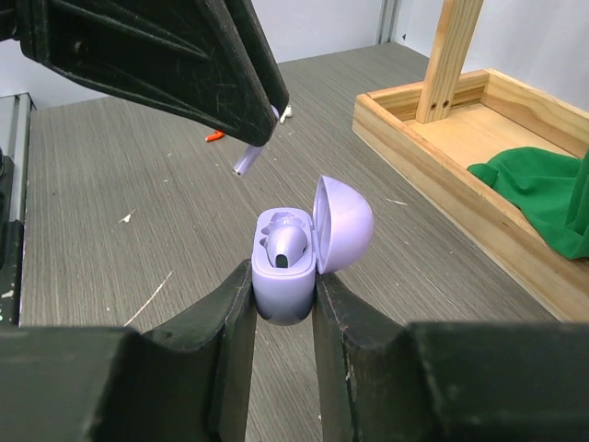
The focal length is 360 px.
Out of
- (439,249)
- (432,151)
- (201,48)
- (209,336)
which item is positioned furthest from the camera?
(432,151)

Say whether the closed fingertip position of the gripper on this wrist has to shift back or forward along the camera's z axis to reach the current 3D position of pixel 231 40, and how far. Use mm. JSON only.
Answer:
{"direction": "back", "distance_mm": 33}

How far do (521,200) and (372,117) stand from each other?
0.632 feet

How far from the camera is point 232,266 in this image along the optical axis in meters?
0.334

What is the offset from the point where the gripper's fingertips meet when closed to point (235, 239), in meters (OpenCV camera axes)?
(-0.052, -0.003, 0.209)

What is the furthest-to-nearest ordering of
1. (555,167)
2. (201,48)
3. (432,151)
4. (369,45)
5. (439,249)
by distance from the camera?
(369,45)
(555,167)
(432,151)
(439,249)
(201,48)

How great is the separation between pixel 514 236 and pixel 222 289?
29.1 cm

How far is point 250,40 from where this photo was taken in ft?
0.446

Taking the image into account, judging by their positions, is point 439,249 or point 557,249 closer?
point 557,249

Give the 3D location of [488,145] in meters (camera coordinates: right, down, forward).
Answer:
(0.259, -0.105, 0.468)

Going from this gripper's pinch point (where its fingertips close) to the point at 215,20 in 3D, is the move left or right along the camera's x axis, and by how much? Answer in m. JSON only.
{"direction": "left", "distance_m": 0.021}

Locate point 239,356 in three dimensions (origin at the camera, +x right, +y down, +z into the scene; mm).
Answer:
(-13, 34, 94)

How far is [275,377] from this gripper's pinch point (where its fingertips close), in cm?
14.5

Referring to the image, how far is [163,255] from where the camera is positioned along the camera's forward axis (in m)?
0.344

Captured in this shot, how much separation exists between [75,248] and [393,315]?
305mm

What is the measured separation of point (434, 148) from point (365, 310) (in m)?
0.335

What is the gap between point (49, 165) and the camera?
0.451 meters

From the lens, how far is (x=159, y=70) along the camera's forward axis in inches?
4.94

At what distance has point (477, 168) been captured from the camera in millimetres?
370

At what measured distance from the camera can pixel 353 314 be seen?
8.9 cm

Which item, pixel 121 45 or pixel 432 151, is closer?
pixel 121 45

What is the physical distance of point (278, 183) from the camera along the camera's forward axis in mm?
422

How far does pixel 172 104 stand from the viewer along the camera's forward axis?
5.18 inches

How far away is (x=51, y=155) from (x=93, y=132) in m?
0.065

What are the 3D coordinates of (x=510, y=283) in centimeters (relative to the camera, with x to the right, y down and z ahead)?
(19.6, 5.2, 31.8)

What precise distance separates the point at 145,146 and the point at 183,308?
269mm

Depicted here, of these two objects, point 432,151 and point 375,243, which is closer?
point 375,243
